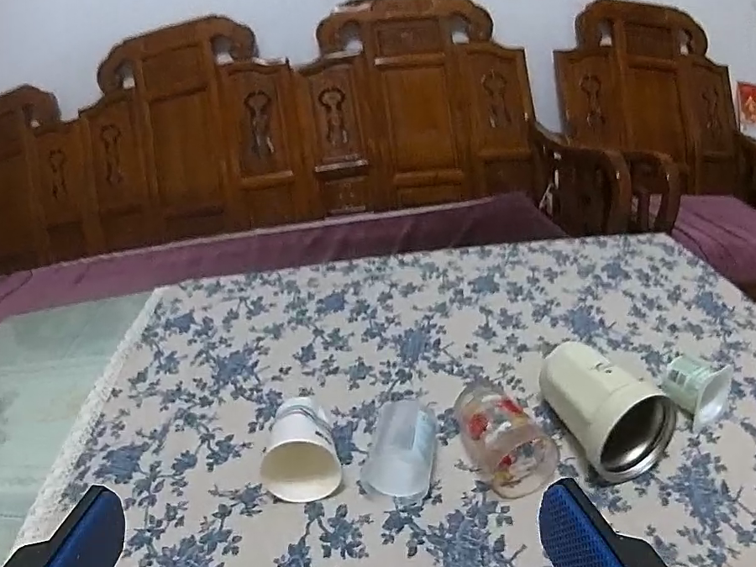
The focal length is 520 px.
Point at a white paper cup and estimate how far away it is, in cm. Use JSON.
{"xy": [302, 469], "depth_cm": 44.0}
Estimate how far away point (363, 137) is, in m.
1.43
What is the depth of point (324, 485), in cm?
44.7
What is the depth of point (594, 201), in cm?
102.8
